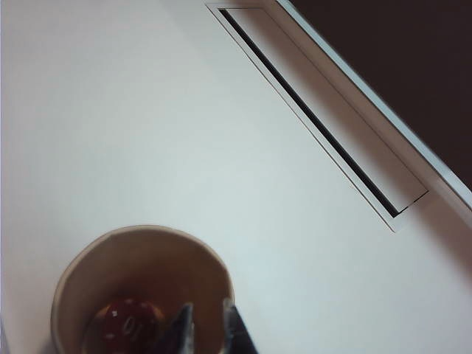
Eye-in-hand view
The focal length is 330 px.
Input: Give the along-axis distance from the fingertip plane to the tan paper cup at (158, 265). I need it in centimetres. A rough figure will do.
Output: 7cm forward.
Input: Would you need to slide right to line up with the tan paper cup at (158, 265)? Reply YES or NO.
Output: NO.
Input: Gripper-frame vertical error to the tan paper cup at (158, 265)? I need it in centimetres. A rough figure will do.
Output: 6cm down.
